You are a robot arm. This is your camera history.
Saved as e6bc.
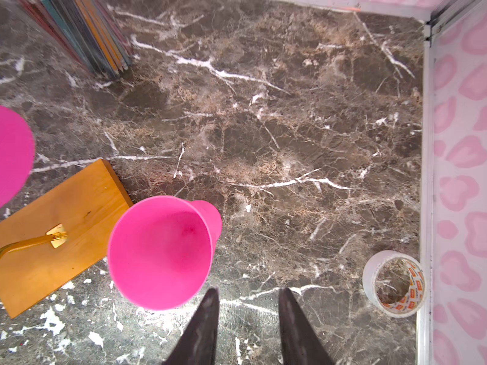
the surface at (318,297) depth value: 0.328m
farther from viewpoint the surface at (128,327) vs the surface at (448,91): the surface at (448,91)
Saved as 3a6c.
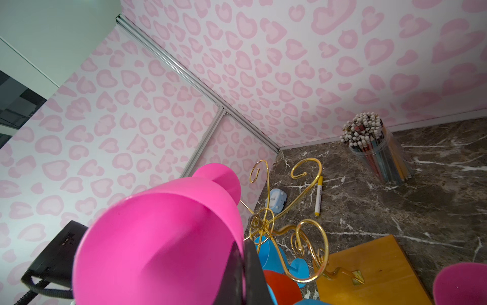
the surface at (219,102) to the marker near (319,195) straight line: 0.619m
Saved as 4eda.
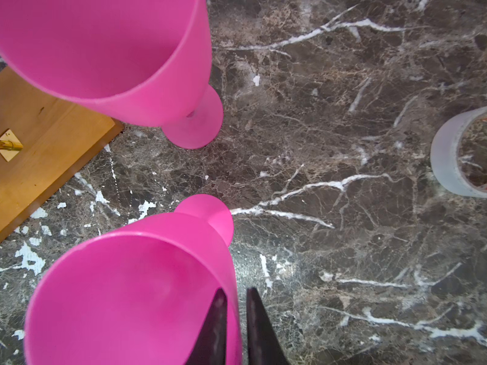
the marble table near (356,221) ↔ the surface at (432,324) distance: 0.149m
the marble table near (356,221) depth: 0.245m
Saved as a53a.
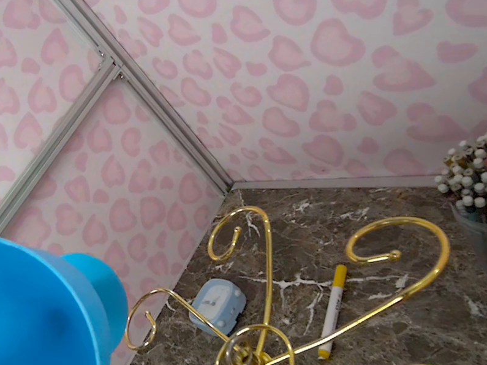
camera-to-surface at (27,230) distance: 0.732m
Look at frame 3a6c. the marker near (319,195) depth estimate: 0.596m
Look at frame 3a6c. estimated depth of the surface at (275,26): 0.475m
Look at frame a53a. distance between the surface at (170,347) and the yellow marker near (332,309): 0.314m
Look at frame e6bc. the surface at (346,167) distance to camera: 0.342m
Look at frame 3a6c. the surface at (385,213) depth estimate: 0.425m
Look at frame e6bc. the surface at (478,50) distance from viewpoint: 0.338m
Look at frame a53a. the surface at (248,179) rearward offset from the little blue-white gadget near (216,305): 0.283m
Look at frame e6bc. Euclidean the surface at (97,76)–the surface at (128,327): 0.372m
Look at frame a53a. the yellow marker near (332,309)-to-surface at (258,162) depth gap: 0.304m
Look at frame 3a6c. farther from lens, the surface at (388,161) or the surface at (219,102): the surface at (219,102)
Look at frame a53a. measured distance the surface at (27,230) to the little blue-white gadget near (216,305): 0.389m
